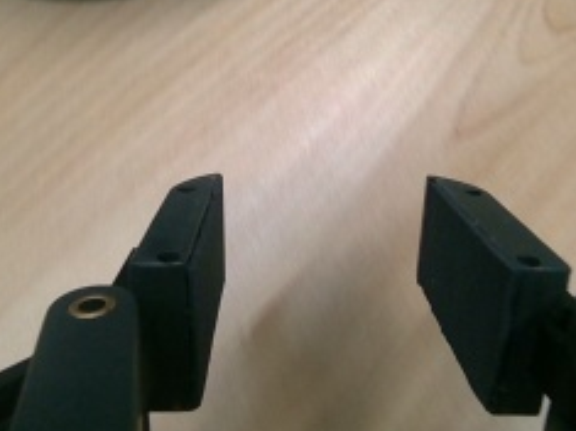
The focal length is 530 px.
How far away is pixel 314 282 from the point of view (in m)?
0.125

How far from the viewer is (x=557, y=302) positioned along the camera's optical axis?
7.2 centimetres

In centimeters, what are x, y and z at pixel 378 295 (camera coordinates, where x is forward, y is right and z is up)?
(12.3, 2.1, -1.8)

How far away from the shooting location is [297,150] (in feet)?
0.459

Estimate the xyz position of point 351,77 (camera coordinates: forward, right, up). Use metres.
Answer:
(0.148, 0.018, 0.039)

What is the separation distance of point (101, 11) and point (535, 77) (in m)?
0.133

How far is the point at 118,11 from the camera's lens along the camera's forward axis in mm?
166

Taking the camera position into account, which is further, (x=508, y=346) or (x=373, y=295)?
(x=373, y=295)

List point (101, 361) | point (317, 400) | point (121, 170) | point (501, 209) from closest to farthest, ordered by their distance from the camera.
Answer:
point (101, 361), point (501, 209), point (317, 400), point (121, 170)

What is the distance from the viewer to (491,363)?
0.077 metres

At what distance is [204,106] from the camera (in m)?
0.148

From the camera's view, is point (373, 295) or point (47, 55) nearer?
point (373, 295)

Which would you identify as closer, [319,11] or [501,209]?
[501,209]

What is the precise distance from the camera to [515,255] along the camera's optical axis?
0.242 ft

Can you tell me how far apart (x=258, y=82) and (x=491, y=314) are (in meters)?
0.098

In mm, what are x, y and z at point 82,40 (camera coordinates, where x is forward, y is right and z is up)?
(163, -65, 56)

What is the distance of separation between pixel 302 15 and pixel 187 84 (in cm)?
4.1

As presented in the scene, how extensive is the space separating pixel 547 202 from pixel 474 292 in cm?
6.1

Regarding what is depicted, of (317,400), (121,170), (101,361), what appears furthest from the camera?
(121,170)

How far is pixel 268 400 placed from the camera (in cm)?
11.6

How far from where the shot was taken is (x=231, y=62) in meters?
0.154

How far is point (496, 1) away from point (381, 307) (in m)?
0.099

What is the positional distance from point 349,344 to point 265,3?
0.347 feet
